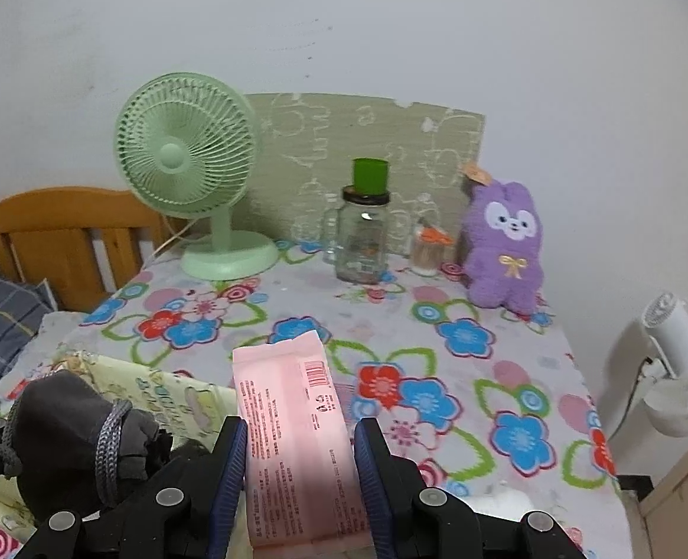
In the real scene, the floral tablecloth near (511,405) and the flat pink plastic packet near (298,446) are separated by 327 mm, point to point.
The spot at pixel (501,184) lies at a distance from the spot at pixel (64,492) of about 663 mm.
Measured from the camera, the farther of the flat pink plastic packet near (298,446) and the spot at pixel (448,359) is the spot at pixel (448,359).
Going straight from the spot at pixel (299,49) to the spot at pixel (248,205) covers 318 mm.
The floral tablecloth near (511,405) sits 355 mm from the camera.
Judging by eye, the spot at pixel (248,205) is 683 mm from the camera.
Looking at the spot at pixel (299,49) and the spot at pixel (375,375), what sits nearer the lens is the spot at pixel (375,375).
